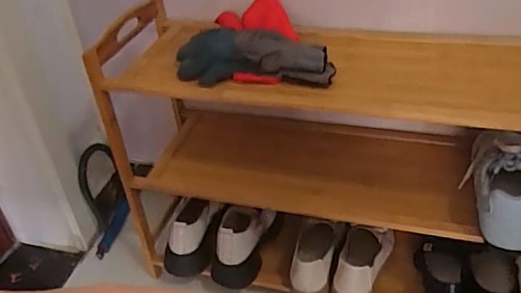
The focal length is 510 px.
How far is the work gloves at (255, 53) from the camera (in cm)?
72.2
